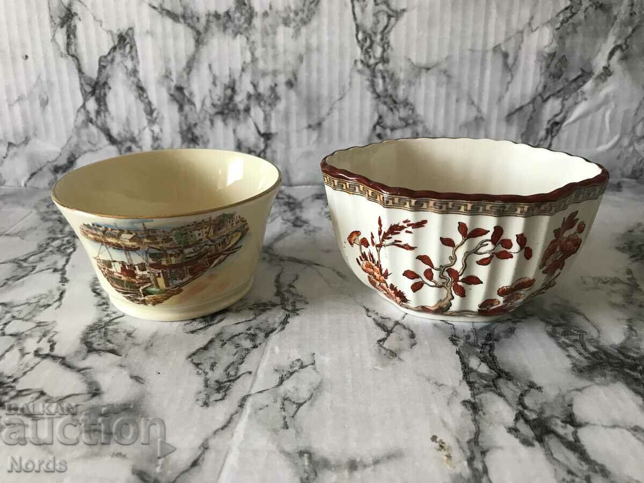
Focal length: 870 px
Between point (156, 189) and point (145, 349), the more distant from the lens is point (156, 189).
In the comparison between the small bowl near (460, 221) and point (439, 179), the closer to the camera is the small bowl near (460, 221).
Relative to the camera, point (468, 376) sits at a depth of 14 inches.
